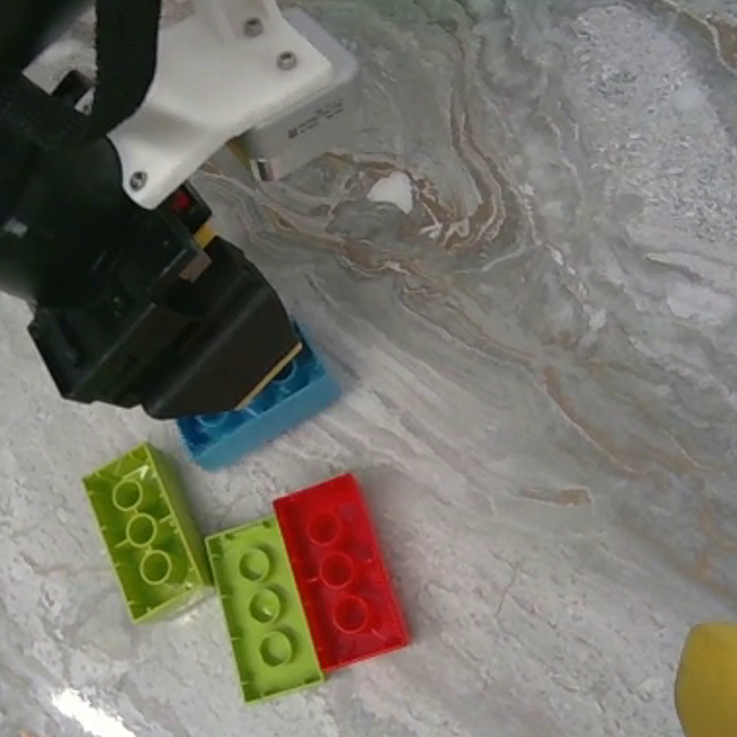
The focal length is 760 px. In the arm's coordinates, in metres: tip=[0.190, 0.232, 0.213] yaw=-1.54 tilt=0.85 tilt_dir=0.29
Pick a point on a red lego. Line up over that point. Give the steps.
Red lego: at (326, 527)
Going straight down, the gripper lands at: (459, 670)
Offset right in the picture: about -0.041 m
Offset up in the picture: about 0.051 m
Picture right, in the arm's axes = (cos(yaw), sin(yaw)) = (cos(-1.54), sin(-1.54)) = (0.031, -1.000)
Picture up, in the arm's axes = (-sin(yaw), cos(yaw)) = (1.000, 0.031)
Move = offset right * picture right + offset up * picture up = -0.041 * (0.031, -1.000) + 0.051 * (1.000, 0.031) = (0.050, 0.043) m
New position = tip + move = (0.190, 0.232) + (0.050, 0.043) = (0.240, 0.275) m
Distance to move = sqrt(0.050^2 + 0.043^2) = 0.066 m
Already lined up (within 0.02 m)? 0.066 >= 0.02, so no
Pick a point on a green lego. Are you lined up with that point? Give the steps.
Green lego: at (270, 638)
Going straight down, the gripper lands at: (459, 670)
Offset right in the picture: about -0.068 m
Offset up in the picture: about 0.013 m
Picture right, in the arm's axes = (cos(yaw), sin(yaw)) = (cos(-1.54), sin(-1.54)) = (0.031, -1.000)
Picture up, in the arm's axes = (-sin(yaw), cos(yaw)) = (1.000, 0.031)
Move = offset right * picture right + offset up * picture up = -0.068 * (0.031, -1.000) + 0.013 * (1.000, 0.031) = (0.011, 0.068) m
New position = tip + move = (0.190, 0.232) + (0.011, 0.068) = (0.201, 0.300) m
Distance to move = sqrt(0.011^2 + 0.068^2) = 0.069 m
Lined up (within 0.02 m)? 0.069 >= 0.02, so no
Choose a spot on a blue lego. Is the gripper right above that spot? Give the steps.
Blue lego: at (305, 388)
Going straight down, the gripper lands at: (459, 670)
Offset right in the picture: about -0.046 m
Offset up in the picture: about 0.103 m
Picture right, in the arm's axes = (cos(yaw), sin(yaw)) = (cos(-1.54), sin(-1.54)) = (0.031, -1.000)
Picture up, in the arm's axes = (-sin(yaw), cos(yaw)) = (1.000, 0.031)
Move = offset right * picture right + offset up * picture up = -0.046 * (0.031, -1.000) + 0.103 * (1.000, 0.031) = (0.102, 0.049) m
New position = tip + move = (0.190, 0.232) + (0.102, 0.049) = (0.292, 0.281) m
Distance to move = sqrt(0.102^2 + 0.049^2) = 0.113 m
Lined up (within 0.02 m)? 0.113 >= 0.02, so no
